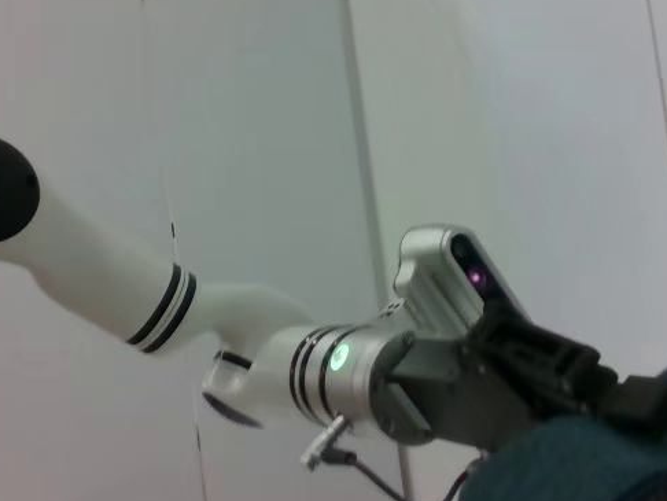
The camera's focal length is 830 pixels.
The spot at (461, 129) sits 4 feet from the camera.
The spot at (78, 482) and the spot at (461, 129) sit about 3 feet from each other.
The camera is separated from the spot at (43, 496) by 5 feet.
